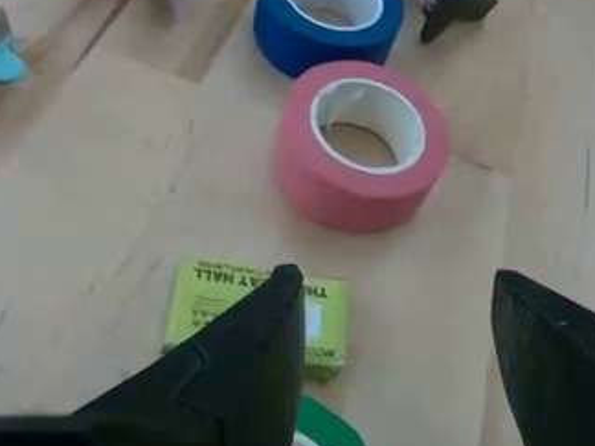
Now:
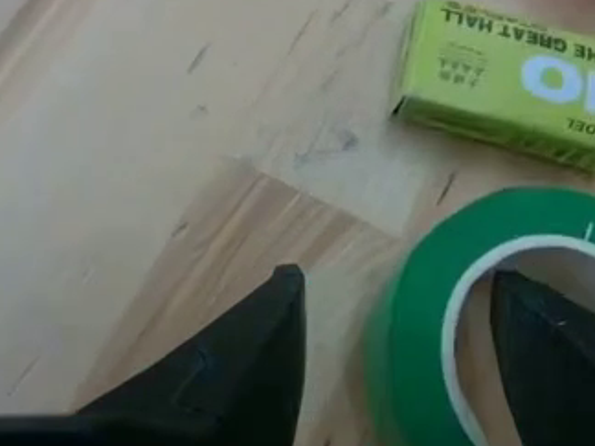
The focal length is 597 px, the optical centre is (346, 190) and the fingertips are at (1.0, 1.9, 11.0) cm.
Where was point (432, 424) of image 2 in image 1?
out of view
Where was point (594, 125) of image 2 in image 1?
[312, 348]
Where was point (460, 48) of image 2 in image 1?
[207, 300]
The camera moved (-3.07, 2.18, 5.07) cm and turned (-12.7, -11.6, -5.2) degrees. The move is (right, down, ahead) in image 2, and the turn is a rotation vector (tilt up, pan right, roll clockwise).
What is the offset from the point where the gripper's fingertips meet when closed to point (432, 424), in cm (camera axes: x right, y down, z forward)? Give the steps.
Match in image 1: out of view, so can't triangulate
Depth ≈ 10.0 cm
Right of the camera = (x − centre x) × depth / focal length = (432 − 346) × 10.0 / 597 = 1.4 cm
Down from the camera = (y − centre y) × depth / focal length = (424 − 190) × 10.0 / 597 = 3.9 cm
From the fingertips = (right, down, depth) − fingertips = (1.4, 3.9, 10.0) − (1.0, 1.9, 11.0) = (0.4, 2.0, -1.0) cm
If I closed now, would that point be between the fingertips? maybe
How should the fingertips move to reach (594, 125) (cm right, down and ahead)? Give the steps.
Match in image 1: (312, 348)
Lens distortion: small
With the camera's turn undone = (312, 348) rotated by (12.7, 11.6, 5.2) degrees = (425, 214)
Shift in x = 425 − 594 = -169 px
Pixels from centre = 425 − 346 = 79 px
Depth = (focal length × move right − pixels from centre × move ahead) / shift = (597 × (-3.07) − 79 × 5.07) / (-169) = (-1832.79 − 400.53) / (-169) = -2233.32 / (-169) = 13.2 cm
Right of the camera = (x − centre x) × depth / focal length = (594 − 346) × 13.2 / 597 = 5.5 cm
Down from the camera = (y − centre y) × depth / focal length = (125 − 190) × 13.2 / 597 = -1.4 cm
From the fingertips = (right, down, depth) − fingertips = (5.5, -1.4, 13.2) − (1.0, 1.9, 11.0) = (4.5, -3.3, 2.2) cm
If I closed now, would that point be between the fingertips? no
